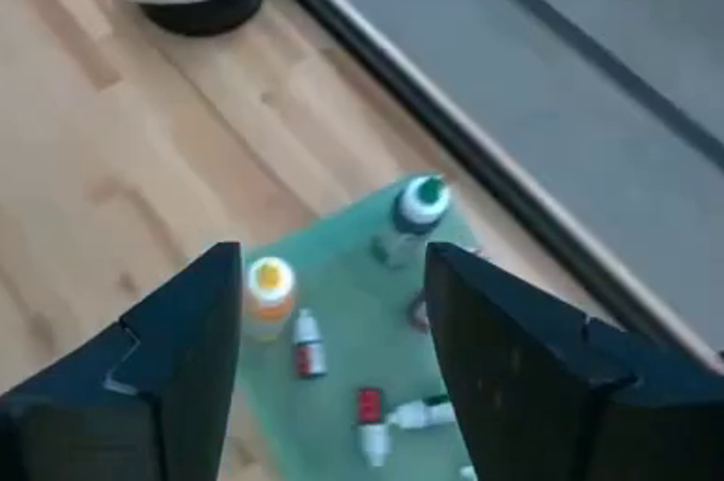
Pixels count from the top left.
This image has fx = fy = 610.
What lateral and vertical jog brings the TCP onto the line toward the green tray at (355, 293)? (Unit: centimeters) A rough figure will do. Right by 4 centimeters / down by 19 centimeters
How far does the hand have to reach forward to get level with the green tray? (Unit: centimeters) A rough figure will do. 30 centimeters
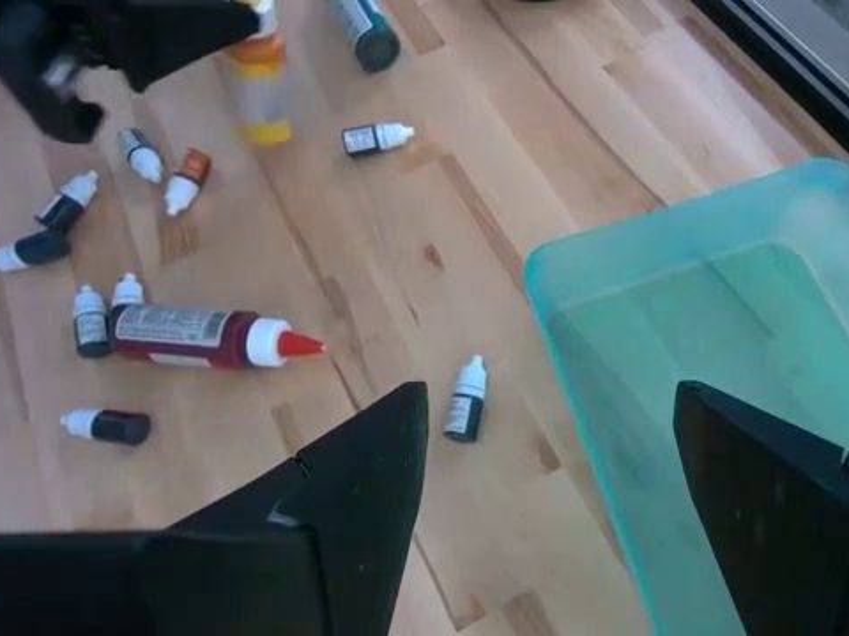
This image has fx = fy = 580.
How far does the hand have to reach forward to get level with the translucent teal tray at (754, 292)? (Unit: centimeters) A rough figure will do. 24 centimeters
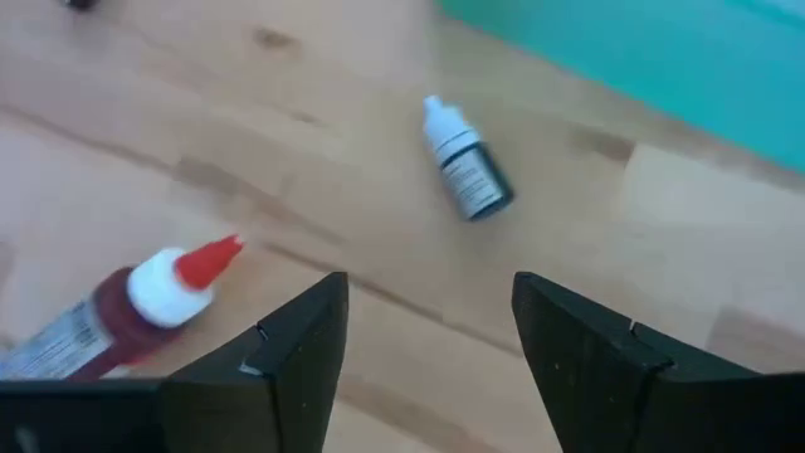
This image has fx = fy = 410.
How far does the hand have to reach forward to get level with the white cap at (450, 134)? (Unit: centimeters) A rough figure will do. 5 centimeters
